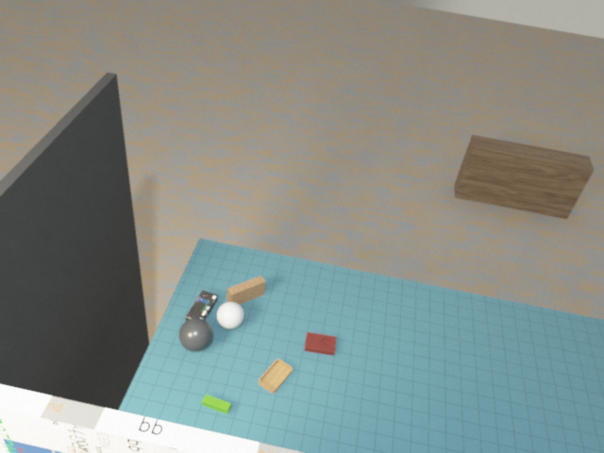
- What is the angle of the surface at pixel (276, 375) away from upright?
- approximately 90°
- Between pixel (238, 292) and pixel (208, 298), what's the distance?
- approximately 0.069 m
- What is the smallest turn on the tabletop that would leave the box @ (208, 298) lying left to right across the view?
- approximately 72°
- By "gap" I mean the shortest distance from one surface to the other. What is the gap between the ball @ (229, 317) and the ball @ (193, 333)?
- approximately 0.025 m
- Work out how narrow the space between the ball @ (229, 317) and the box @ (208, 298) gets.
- approximately 0.024 m
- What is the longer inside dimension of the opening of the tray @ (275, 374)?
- approximately 0.063 m
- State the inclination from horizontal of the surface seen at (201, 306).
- approximately 0°
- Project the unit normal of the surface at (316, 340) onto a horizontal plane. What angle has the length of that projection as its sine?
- approximately 1°
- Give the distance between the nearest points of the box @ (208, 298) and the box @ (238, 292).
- approximately 0.021 m
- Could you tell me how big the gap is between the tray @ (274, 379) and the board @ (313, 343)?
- approximately 0.054 m
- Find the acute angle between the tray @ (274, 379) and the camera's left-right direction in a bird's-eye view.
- approximately 56°
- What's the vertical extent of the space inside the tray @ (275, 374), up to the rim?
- approximately 0.008 m
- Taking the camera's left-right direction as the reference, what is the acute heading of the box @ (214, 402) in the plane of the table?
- approximately 18°
